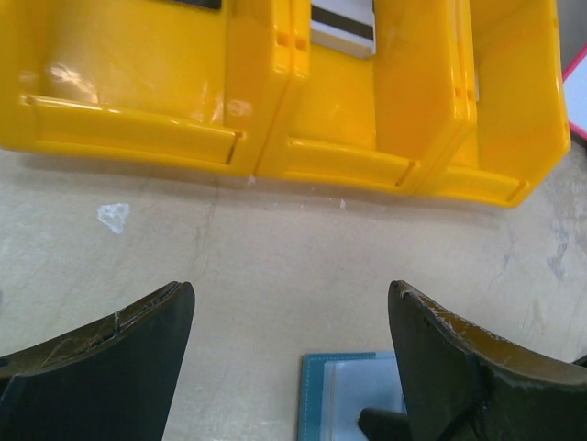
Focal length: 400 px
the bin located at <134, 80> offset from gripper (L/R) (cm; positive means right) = -9.4
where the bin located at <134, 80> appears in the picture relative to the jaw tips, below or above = above
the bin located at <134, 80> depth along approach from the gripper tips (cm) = 13.3
